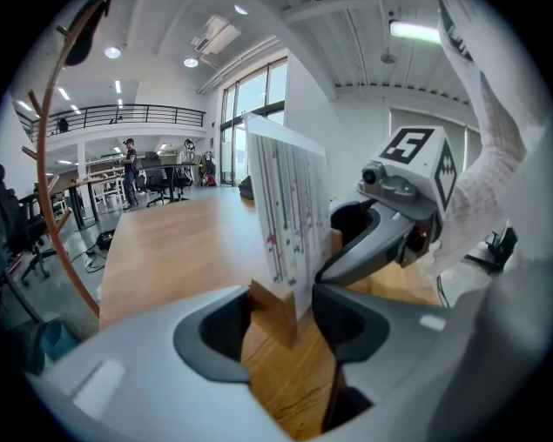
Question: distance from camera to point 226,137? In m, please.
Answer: ~4.51 m

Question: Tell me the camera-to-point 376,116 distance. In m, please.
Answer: ~1.74 m

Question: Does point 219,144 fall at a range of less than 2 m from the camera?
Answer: no

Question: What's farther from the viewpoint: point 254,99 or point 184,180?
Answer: point 254,99

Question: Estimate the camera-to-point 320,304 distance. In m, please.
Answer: ~0.08 m

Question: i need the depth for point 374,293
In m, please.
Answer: ~0.16 m

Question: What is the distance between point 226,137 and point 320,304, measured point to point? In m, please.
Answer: ~5.92 m

